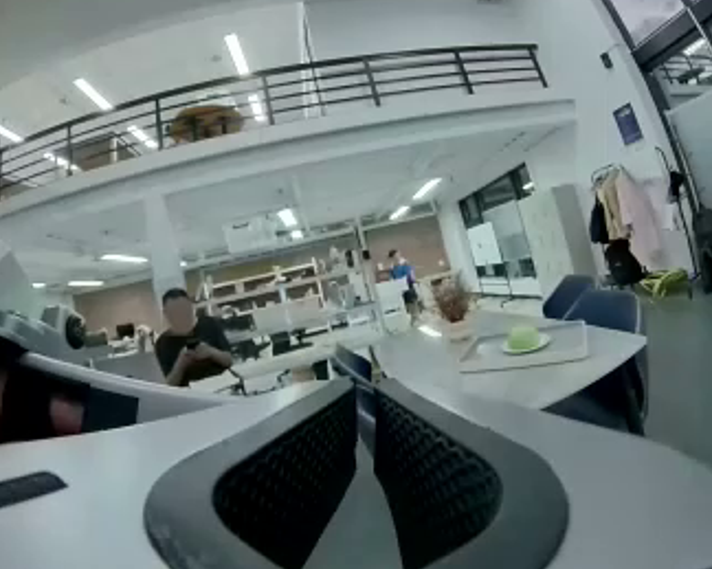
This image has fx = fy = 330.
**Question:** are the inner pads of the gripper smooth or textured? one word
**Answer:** textured

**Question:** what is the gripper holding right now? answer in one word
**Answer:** nothing

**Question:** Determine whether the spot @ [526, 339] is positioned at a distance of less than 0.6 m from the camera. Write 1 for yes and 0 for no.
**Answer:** 0

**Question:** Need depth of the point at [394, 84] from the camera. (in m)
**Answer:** 3.57 m.

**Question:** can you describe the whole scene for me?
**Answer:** it's a bright, open office-like space with white walls, ceiling lights and an upper level behind a dark railing. on a pale table ahead there's a tray with a green item on a white plate, next to a potted dried-looking plant, with dark blue chairs around it. a person in a dark top is on the left, another in blue is further back, and clothes hang on a rack to the right.

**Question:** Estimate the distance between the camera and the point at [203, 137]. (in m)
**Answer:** 3.60 m.

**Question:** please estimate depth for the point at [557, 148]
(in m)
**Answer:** 4.18 m.

